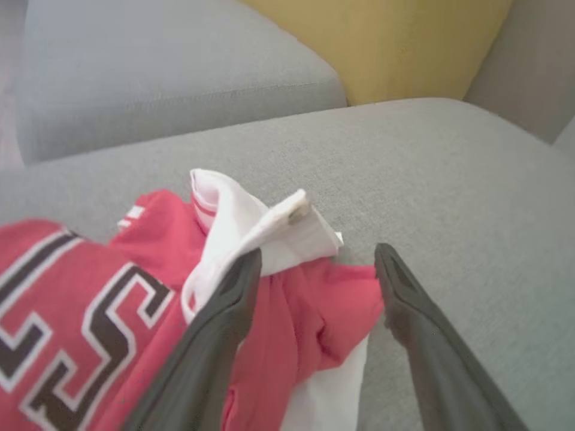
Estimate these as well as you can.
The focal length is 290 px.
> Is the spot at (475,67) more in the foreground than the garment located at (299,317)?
No
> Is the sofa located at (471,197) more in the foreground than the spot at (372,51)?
Yes
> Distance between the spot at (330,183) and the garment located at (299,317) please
16.2 cm
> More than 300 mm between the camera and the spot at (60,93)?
Yes
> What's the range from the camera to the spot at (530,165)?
34.7 cm
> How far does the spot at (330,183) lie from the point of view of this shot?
26.5 cm
